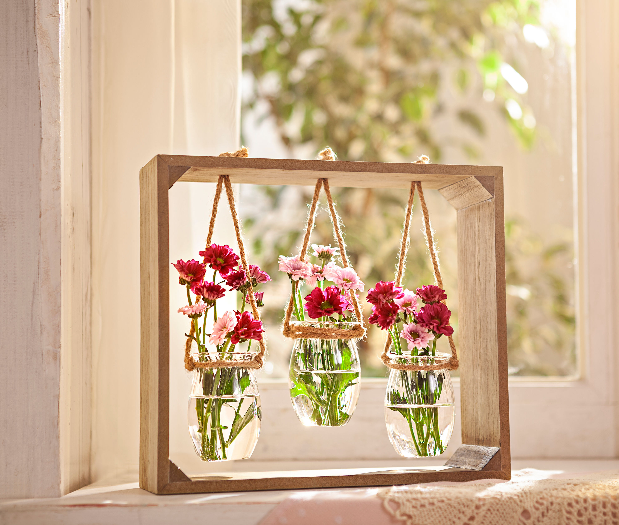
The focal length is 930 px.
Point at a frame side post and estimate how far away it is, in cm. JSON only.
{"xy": [154, 326], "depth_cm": 80.2}
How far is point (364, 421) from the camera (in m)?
0.977
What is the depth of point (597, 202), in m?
1.002
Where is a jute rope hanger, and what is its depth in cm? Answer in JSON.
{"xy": [250, 292], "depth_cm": 84.3}
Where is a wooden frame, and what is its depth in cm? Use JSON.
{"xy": [471, 294], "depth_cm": 89.3}
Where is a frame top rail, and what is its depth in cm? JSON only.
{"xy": [322, 170], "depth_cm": 83.2}
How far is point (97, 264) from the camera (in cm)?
88.4
